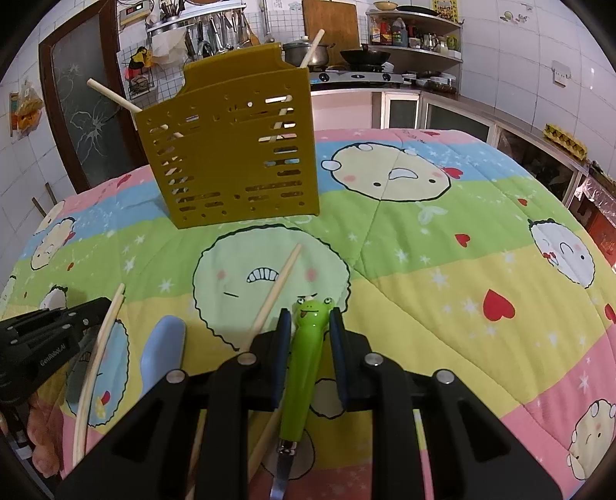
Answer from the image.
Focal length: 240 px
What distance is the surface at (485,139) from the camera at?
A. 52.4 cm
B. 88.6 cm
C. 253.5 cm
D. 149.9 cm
B. 88.6 cm
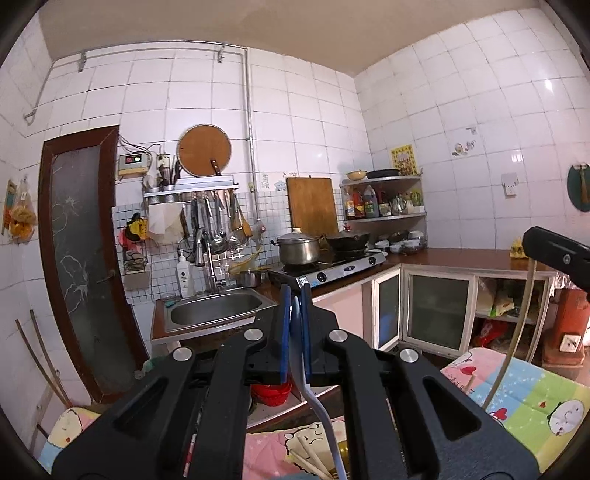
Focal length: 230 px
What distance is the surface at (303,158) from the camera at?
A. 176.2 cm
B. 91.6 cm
A. 176.2 cm
